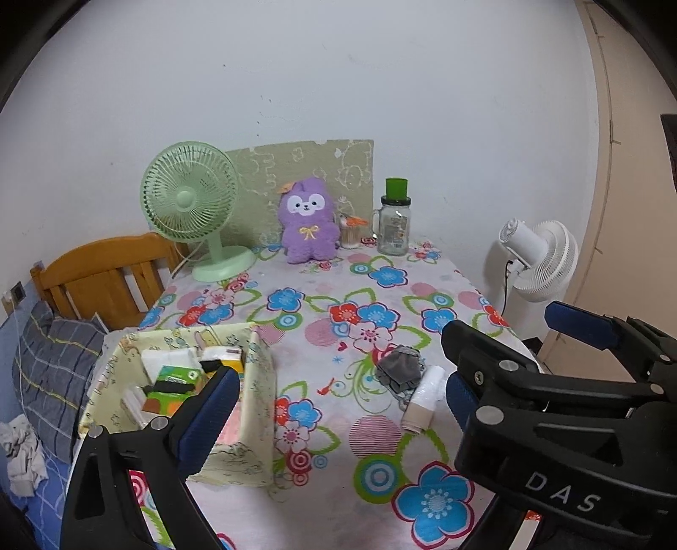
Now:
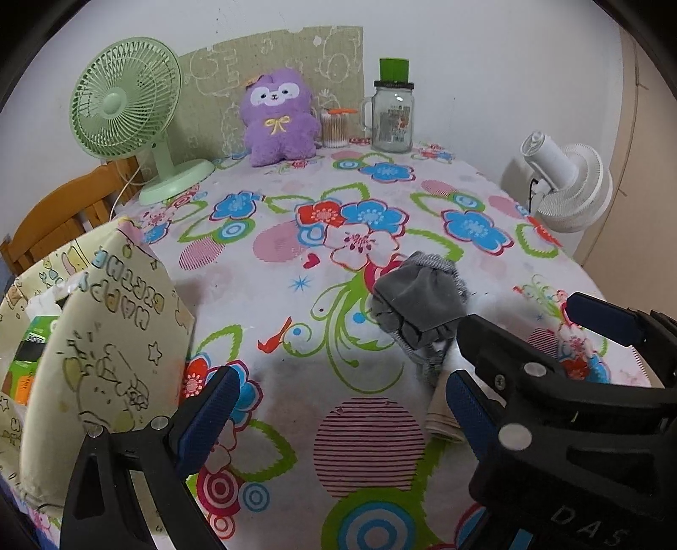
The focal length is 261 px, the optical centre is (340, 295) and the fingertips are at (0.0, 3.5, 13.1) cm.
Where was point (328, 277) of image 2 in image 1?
[352, 356]
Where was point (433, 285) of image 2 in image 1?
[406, 362]
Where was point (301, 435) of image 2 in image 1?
[342, 432]
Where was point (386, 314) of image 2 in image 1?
[383, 376]
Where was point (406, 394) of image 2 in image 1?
[392, 413]
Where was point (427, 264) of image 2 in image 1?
[404, 352]
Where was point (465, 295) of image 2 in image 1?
[423, 367]
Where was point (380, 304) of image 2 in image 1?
[380, 371]
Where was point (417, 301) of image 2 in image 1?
[398, 370]
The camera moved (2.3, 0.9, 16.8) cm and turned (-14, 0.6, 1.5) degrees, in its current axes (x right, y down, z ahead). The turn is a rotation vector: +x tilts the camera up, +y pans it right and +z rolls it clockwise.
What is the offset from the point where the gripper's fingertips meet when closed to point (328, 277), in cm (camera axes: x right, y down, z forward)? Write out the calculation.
Same point in image 1: (352, 356)
Lens distortion: small
Corrected for the turn = (352, 356) rotated by (14, -0.6, -1.5) degrees = (350, 291)
Parallax in x = 350 - 328 = 22 px
Pixels from centre = 350 - 340 = 10 px
Depth = (focal length * move right - pixels from centre * move ahead) / parallax = (261 * 2.3 - 10 * 16.8) / 22 = (600.3 - 168) / 22 = 432.3 / 22 = 19.7 cm
Right of the camera = (x - centre x) * depth / focal length = (328 - 340) * 19.7 / 261 = -0.9 cm
Down from the camera = (y - centre y) * depth / focal length = (277 - 295) * 19.7 / 261 = -1.4 cm
From the fingertips = (right, down, depth) - fingertips = (-0.9, -1.4, 19.7) - (0.0, 3.5, 13.1) = (-0.9, -4.9, 6.6) cm
Between the fingers? no
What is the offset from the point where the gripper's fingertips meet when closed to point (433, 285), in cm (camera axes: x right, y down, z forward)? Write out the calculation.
Same point in image 1: (406, 362)
Lens distortion: small
Corrected for the turn = (406, 362) rotated by (14, -0.6, -1.5) degrees = (402, 295)
Parallax in x = 402 - 433 = -31 px
Pixels from centre = 402 - 340 = 62 px
Depth = (focal length * move right - pixels from centre * move ahead) / parallax = (261 * 2.3 - 62 * 16.8) / (-31) = (600.3 - 1041.6) / (-31) = -441.3 / (-31) = 14.2 cm
Right of the camera ≈ 5.3 cm
Down from the camera ≈ -0.6 cm
From the fingertips = (right, down, depth) - fingertips = (5.3, -0.6, 14.2) - (0.0, 3.5, 13.1) = (5.3, -4.1, 1.1) cm
Between the fingers? no
